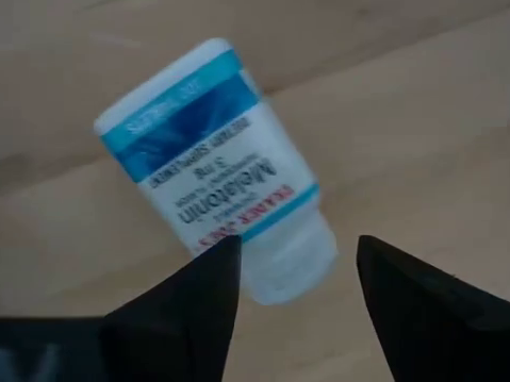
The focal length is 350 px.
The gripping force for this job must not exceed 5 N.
Jaw opening for the blue label at (213, 170) (cm)?
Answer: about 4.9cm
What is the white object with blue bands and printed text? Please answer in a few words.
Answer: A melatonin supplement bottle
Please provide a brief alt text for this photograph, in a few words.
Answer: Melatonin bottle near black gripper fingers
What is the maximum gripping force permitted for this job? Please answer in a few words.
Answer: 5 N
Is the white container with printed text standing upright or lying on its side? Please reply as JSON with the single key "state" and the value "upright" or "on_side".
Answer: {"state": "on_side"}
